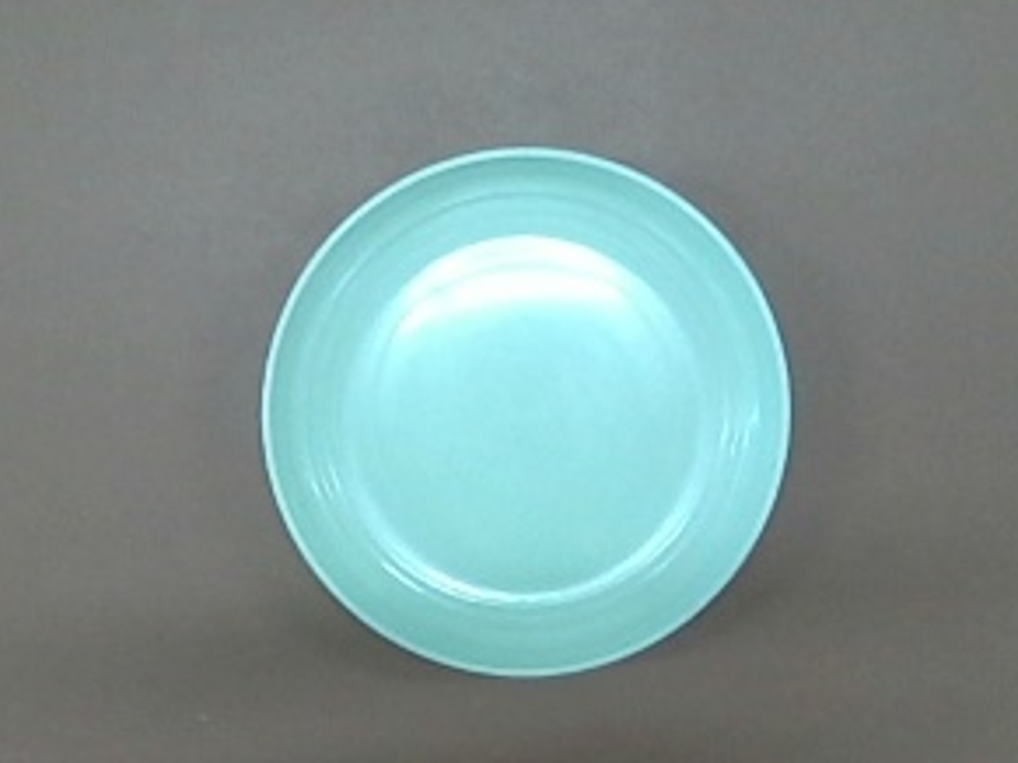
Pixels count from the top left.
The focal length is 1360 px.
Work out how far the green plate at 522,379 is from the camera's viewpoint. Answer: 52.2 centimeters
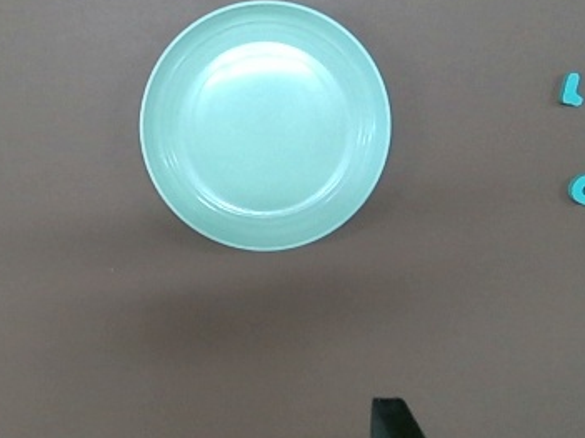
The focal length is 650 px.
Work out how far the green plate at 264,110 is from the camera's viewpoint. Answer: 52.4 centimeters
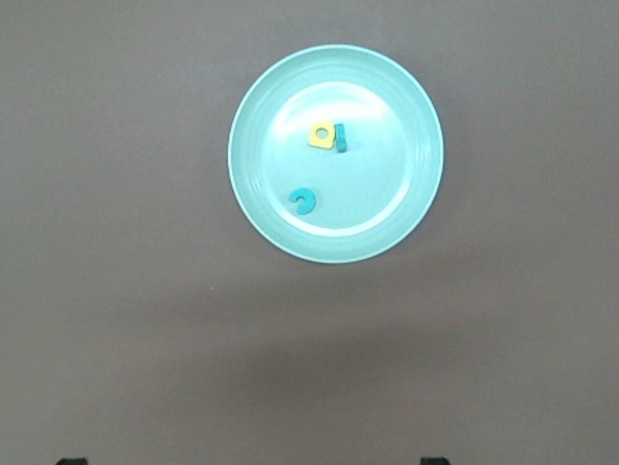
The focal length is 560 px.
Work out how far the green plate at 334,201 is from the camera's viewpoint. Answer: 53.6 centimeters
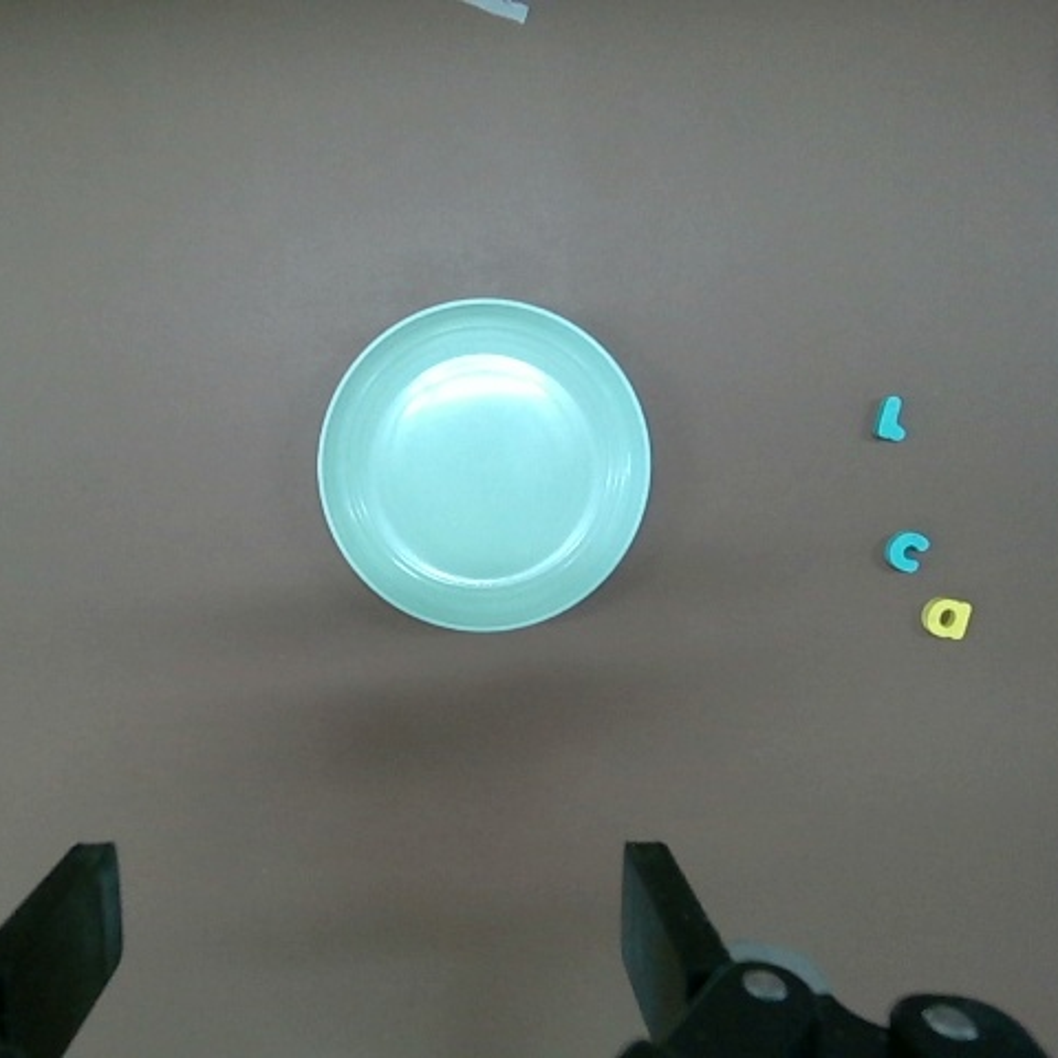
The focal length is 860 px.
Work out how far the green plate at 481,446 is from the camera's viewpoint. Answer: 52.2 centimeters
